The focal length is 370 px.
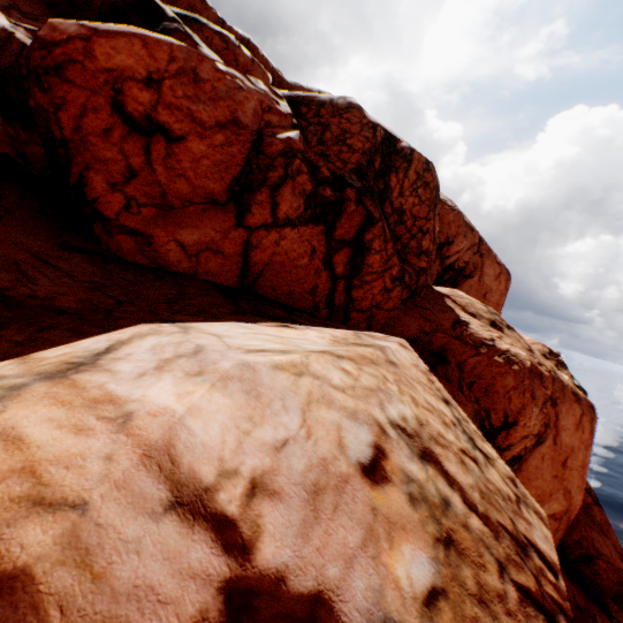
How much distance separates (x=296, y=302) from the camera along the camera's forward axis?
1184 centimetres

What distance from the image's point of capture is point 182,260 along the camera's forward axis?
31.3 ft

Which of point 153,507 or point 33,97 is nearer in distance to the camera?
point 153,507

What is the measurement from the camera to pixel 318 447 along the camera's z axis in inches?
143

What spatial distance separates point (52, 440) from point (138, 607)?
1.37 m

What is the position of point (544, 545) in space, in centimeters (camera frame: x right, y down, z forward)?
(283, 285, 453)

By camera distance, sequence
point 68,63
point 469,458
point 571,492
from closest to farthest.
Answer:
point 469,458 → point 68,63 → point 571,492

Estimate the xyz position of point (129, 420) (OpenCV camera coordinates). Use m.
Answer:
(-1.47, 0.88, 2.93)

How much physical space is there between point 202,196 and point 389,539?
9.40 m

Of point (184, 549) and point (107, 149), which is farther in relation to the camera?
point (107, 149)

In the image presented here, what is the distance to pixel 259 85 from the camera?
38.3 feet

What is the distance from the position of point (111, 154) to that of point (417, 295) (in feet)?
40.4

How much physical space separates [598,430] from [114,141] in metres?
97.2

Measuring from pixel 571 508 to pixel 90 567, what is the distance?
1005 inches

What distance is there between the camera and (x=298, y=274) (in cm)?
1149

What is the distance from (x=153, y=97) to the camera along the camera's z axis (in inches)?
355

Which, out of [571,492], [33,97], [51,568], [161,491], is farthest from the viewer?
[571,492]

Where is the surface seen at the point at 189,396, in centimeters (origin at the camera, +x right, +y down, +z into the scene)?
(-111, 77, 330)

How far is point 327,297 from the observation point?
40.6 ft

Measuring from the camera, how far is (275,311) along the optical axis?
8.43m

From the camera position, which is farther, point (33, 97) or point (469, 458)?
point (33, 97)

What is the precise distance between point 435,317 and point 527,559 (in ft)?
39.8

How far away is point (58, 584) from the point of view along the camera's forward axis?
1812 mm
